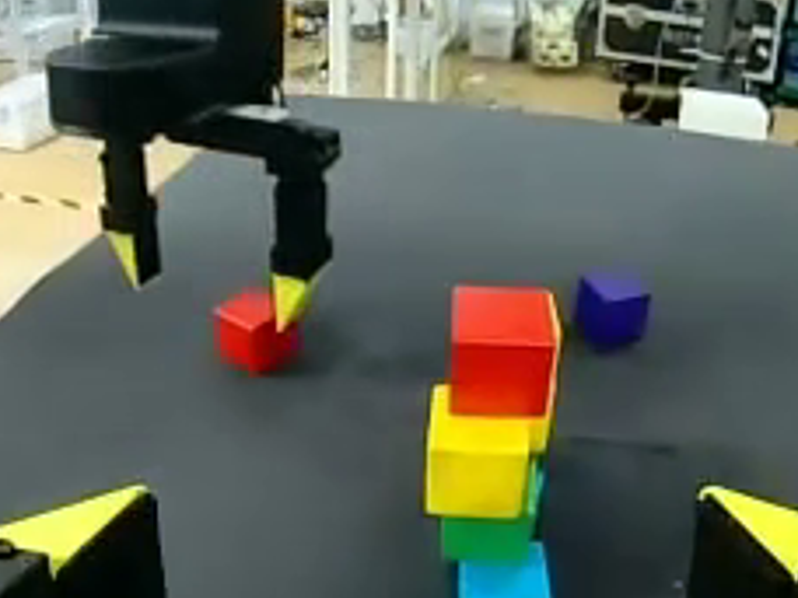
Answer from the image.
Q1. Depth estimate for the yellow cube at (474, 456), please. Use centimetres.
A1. about 21.1 centimetres

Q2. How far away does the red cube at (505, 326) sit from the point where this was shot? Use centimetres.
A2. about 21.6 centimetres

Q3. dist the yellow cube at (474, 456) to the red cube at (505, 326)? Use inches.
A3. about 1.6 inches

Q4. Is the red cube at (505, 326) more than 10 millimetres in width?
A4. yes

